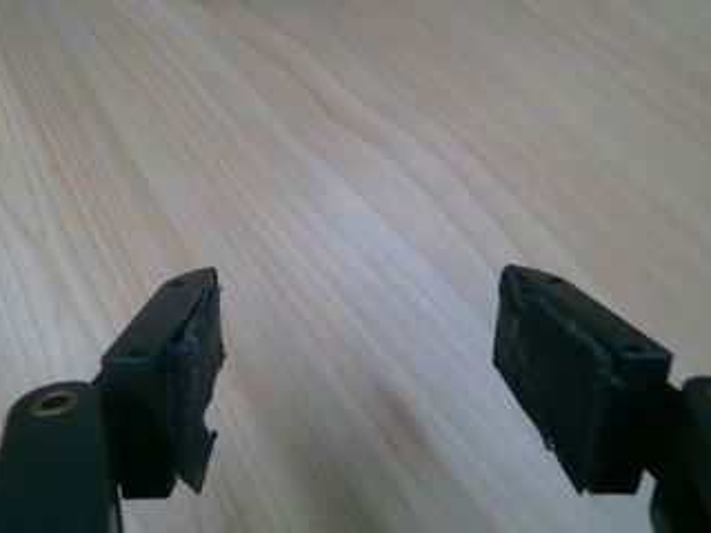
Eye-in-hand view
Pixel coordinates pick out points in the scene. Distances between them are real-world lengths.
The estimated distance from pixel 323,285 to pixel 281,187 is 3.9 cm.
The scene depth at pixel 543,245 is 16.3 cm.
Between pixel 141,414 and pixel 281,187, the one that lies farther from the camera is pixel 281,187.
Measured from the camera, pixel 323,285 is 14.9 cm away.
